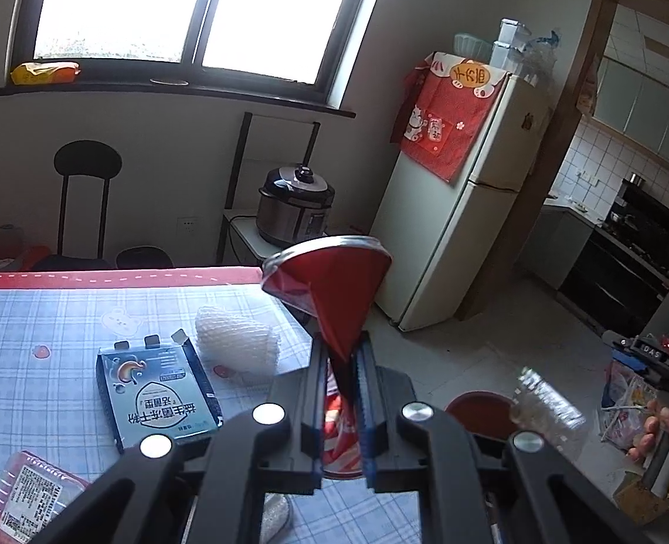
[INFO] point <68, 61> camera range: 3 feet
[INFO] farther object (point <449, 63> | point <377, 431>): Point <449, 63>
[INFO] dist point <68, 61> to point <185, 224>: 3 feet
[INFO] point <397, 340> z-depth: 6 feet
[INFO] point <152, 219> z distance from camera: 4 feet
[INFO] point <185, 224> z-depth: 5 feet
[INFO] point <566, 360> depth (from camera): 7 feet
